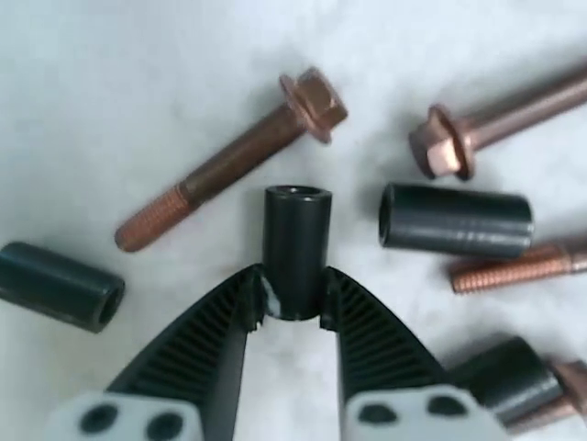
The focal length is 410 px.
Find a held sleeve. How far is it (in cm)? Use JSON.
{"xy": [295, 231], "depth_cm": 9.9}
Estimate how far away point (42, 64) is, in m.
0.106
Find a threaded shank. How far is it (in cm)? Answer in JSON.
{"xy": [514, 266], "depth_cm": 10.5}
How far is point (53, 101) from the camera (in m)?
0.108
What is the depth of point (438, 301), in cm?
11.6
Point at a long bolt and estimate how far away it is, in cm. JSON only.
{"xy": [495, 124], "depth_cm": 9.0}
